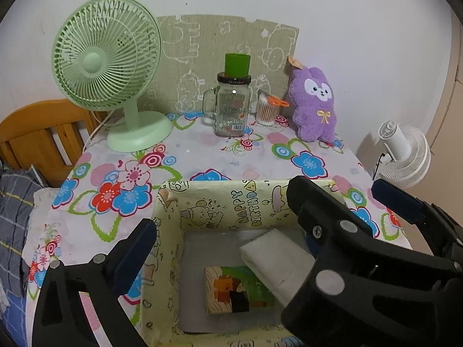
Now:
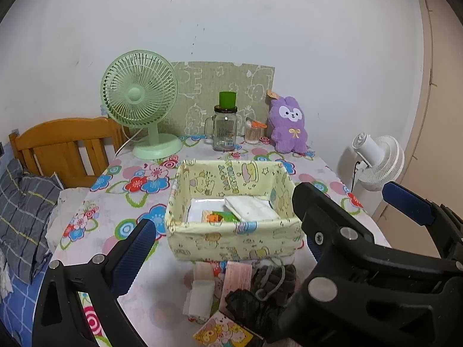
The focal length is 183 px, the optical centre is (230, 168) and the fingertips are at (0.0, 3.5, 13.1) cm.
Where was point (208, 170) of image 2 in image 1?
[213, 199]
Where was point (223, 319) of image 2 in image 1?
out of view
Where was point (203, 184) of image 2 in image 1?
[204, 216]
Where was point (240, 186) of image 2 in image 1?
[265, 217]
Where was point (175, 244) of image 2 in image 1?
out of view
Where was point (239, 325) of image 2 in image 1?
out of view
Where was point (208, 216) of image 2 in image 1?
[216, 283]
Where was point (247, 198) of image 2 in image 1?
[277, 243]
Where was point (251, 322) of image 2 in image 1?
out of view
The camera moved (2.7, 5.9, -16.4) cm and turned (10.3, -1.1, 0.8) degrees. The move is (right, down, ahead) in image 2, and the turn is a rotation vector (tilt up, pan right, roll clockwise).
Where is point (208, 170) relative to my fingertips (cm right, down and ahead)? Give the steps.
In image 1: (213, 199)
Lens distortion: small
Corrected for the turn = (213, 199) rotated by (-10.3, 1.1, -0.8) degrees = (216, 234)
Parallax in y = 234 - 170 = 64 px
Pixels from centre = 234 - 168 = 66 px
Depth = (focal length · move down - pixels from centre · move ahead) / parallax = (183 · 5.9 - 66 · (-16.4)) / 64 = (1079.7 - (-1082.4)) / 64 = 2162.1 / 64 = 33.8 cm
Right of the camera = (x - centre x) · depth / focal length = (208 - 230) · 33.8 / 183 = -4.1 cm
Down from the camera = (y - centre y) · depth / focal length = (170 - 168) · 33.8 / 183 = 0.4 cm
Offset = (right, down, depth) - fingertips = (-4.1, 0.4, 33.8) - (0.0, 3.5, 13.1) = (-4.1, -3.1, 20.7) cm
Would the fingertips close on that exact spot? no
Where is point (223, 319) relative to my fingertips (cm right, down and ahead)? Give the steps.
In image 1: out of view, so can't triangulate
Estimated depth ≈ 16.0 cm
Right of the camera ≈ -0.8 cm
Down from the camera ≈ 17.8 cm
Offset = (right, down, depth) - fingertips = (-0.8, 17.8, 16.0) - (0.0, 3.5, 13.1) = (-0.8, 14.3, 2.9) cm
Would the fingertips close on that exact spot? no
